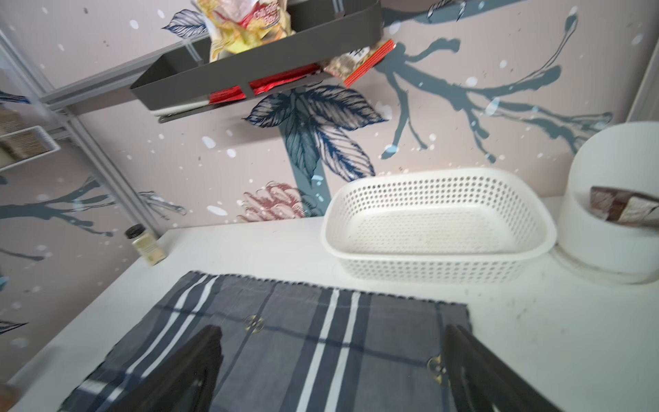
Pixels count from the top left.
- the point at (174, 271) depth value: 22.7 inches
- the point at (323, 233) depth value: 17.5 inches
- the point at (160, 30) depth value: 18.0 inches
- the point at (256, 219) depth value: 28.0 inches
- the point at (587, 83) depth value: 15.3 inches
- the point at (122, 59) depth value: 19.8 inches
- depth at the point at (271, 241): 23.6 inches
